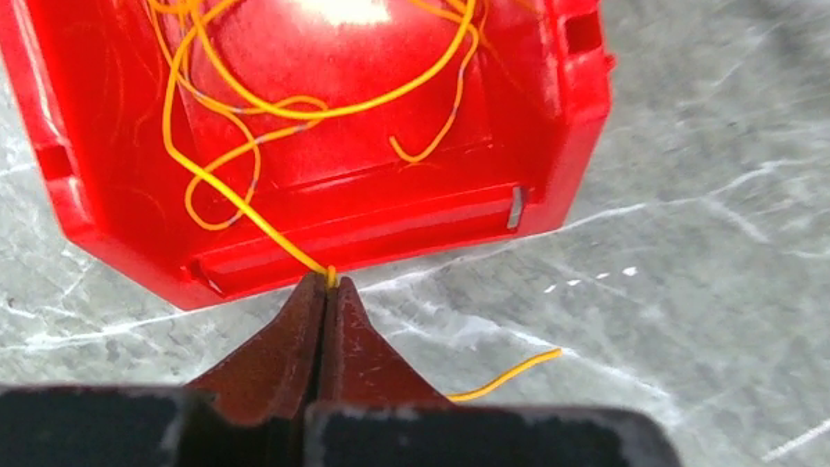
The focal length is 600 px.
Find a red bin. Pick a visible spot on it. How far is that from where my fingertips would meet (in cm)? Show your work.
Where the fingertips would meet: pixel (331, 287), depth ≈ 14.9 cm
Red bin: pixel (21, 61), depth ≈ 12.2 cm
Forward = object depth − fingertip depth = 12.2 − 14.9 = -2.7 cm
Right of the fingertips ≈ -6.3 cm
Down from the fingertips ≈ -5.0 cm
Straight-line distance = √(forward² + right² + down²) = √((-2.7)² + (-6.3)² + (-5.0)²) = 8.5 cm
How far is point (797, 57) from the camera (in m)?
0.197
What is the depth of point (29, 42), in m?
0.122
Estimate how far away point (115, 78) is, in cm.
15.1
